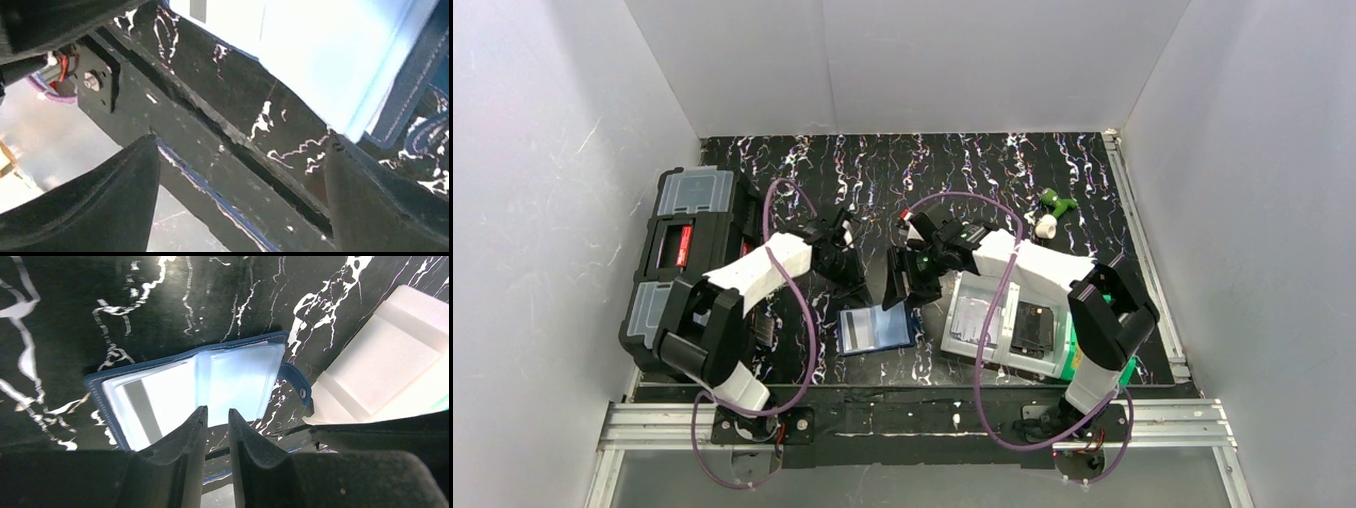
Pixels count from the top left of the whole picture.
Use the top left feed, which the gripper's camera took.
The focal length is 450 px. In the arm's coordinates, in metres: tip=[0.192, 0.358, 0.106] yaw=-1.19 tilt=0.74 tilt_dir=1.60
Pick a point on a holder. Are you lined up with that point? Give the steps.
Holder: pixel (324, 26)
Where the gripper would land, going straight down: (354, 46)
Error right in the image: about -0.016 m
Error up in the image: about 0.003 m
Image right, in the arm's axes = (cos(yaw), sin(yaw)) = (cos(-1.19), sin(-1.19)) = (0.372, -0.928)
Image up, in the arm's axes = (-sin(yaw), cos(yaw)) = (0.928, 0.372)
Move = error right * image right + error up * image up = -0.016 * (0.372, -0.928) + 0.003 * (0.928, 0.372) = (-0.003, 0.016) m
Goal = tip + move = (0.192, 0.358) + (-0.003, 0.016) = (0.189, 0.374) m
Length of the move = sqrt((-0.003)^2 + 0.016^2) = 0.016 m
Lined up (within 0.02 m)? 0.016 < 0.02, so yes
